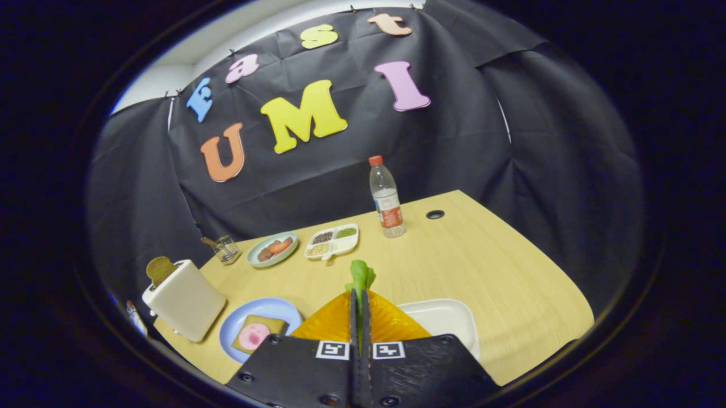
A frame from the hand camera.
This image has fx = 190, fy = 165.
[INFO] camera depth of the table at (490,270): 25.9 centimeters
[INFO] lens-to-bread at (260,333) distance: 19.3 centimeters
[INFO] range to the bottle at (386,197): 45.2 centimeters
[INFO] the divided tray at (332,241) depth (from camera): 53.4 centimeters
[INFO] the white tray at (449,322) z-depth: 18.1 centimeters
[INFO] point (428,143) range from camera: 75.2 centimeters
[INFO] depth at the blue plate at (237,325): 23.3 centimeters
[INFO] depth at point (405,181): 81.1 centimeters
